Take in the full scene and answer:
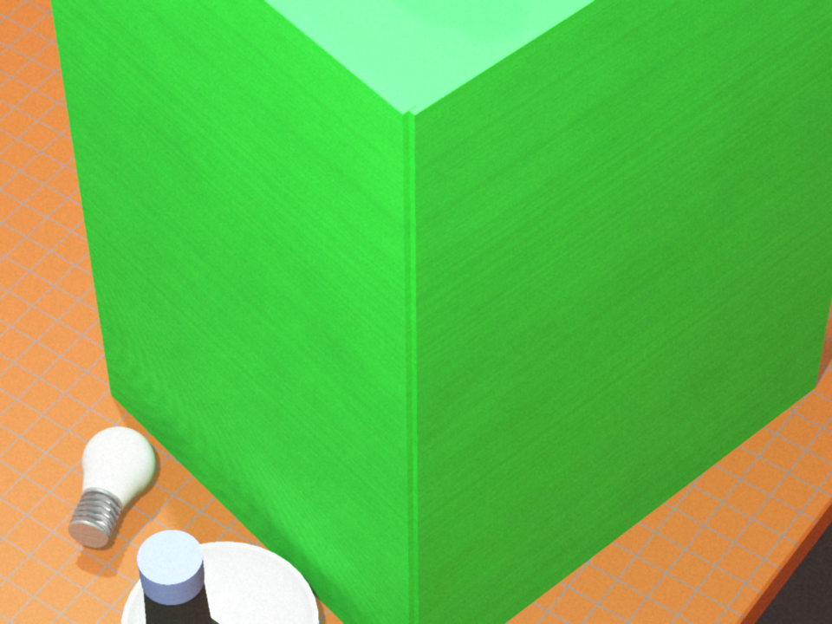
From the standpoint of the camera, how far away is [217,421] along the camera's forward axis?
1538mm

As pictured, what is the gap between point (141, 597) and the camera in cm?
153.3

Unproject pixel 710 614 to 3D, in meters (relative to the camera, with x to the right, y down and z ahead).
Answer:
(0.172, 0.177, 1.555)

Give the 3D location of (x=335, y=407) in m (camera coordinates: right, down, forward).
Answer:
(-0.042, 0.050, 1.389)

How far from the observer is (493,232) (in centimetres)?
126.6

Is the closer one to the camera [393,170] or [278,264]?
[393,170]

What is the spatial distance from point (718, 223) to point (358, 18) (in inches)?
12.18

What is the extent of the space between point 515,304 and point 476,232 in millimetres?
80

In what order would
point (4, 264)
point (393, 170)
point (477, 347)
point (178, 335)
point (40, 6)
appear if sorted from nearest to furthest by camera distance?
1. point (393, 170)
2. point (477, 347)
3. point (178, 335)
4. point (4, 264)
5. point (40, 6)

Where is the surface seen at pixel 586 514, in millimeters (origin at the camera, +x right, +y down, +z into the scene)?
(98, 117, 1537)

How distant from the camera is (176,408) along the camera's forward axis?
1.580m

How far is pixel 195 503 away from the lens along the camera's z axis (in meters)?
1.607

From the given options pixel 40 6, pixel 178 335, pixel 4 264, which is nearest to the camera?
pixel 178 335

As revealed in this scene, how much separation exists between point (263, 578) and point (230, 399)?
118 mm

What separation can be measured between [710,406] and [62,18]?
44.8 cm

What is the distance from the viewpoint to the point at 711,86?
1327 mm

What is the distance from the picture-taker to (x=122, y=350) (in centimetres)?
160.0

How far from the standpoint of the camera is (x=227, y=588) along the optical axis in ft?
5.108

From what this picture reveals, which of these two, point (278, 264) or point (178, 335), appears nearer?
point (278, 264)

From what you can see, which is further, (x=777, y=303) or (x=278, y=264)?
(x=777, y=303)

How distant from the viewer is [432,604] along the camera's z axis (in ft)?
4.816

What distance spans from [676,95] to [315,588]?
410 millimetres

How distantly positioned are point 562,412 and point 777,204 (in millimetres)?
167
